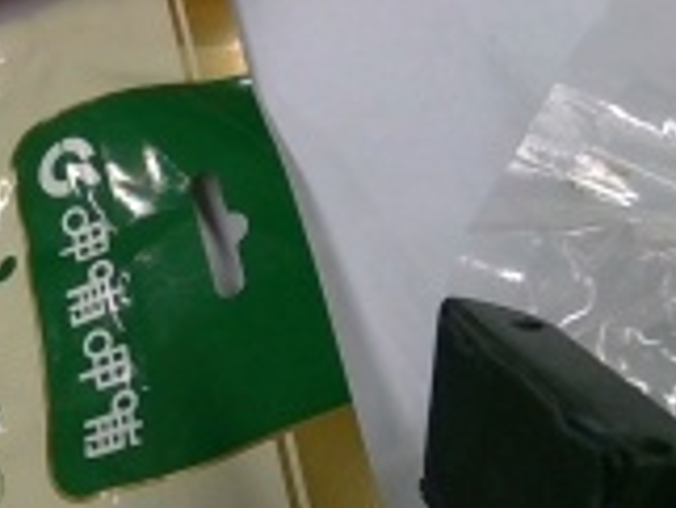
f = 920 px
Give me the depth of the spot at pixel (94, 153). It's roughly 0.162 meters from the lens.
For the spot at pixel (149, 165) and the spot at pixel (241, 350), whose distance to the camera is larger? The spot at pixel (149, 165) is farther.
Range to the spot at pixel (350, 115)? Around 0.170 meters.
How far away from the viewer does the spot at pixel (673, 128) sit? The spot at pixel (673, 128) sits about 0.161 meters away.
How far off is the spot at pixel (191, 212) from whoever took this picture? It's roughly 0.153 meters from the lens.
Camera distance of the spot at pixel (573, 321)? Estimated at 0.144 meters.
